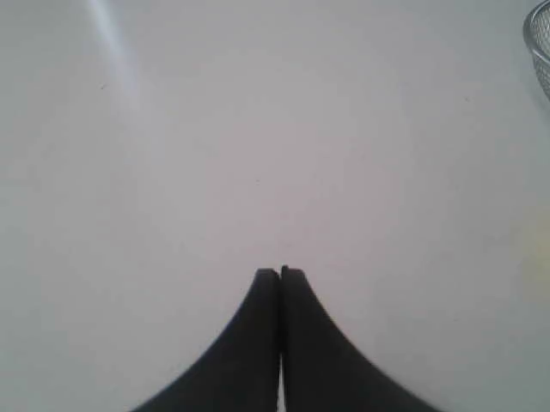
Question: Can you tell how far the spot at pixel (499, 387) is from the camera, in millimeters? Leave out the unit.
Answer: 203

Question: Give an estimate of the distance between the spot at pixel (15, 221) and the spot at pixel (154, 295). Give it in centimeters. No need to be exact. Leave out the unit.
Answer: 14

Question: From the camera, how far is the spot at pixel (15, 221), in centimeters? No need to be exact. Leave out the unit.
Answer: 31

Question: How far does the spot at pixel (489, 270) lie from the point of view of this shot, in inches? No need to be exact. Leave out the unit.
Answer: 10

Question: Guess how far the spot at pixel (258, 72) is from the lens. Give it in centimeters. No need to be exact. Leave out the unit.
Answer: 44

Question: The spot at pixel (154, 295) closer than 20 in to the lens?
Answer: yes

